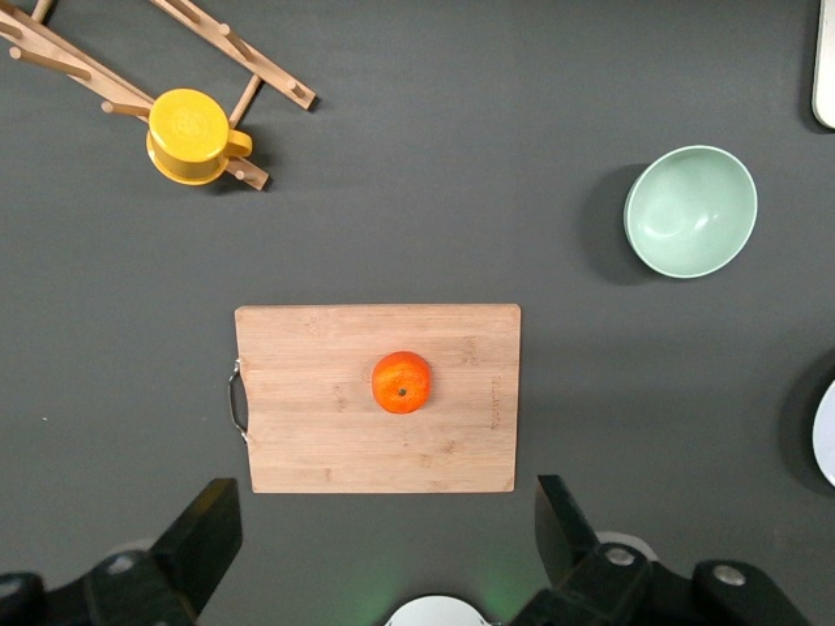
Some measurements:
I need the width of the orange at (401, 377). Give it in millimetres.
64
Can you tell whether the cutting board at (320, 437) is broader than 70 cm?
Nope
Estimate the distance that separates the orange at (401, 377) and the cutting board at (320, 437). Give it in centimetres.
15.3
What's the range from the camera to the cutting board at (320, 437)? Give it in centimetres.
61.9
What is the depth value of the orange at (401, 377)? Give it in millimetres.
541
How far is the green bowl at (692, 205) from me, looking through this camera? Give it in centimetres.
55.9
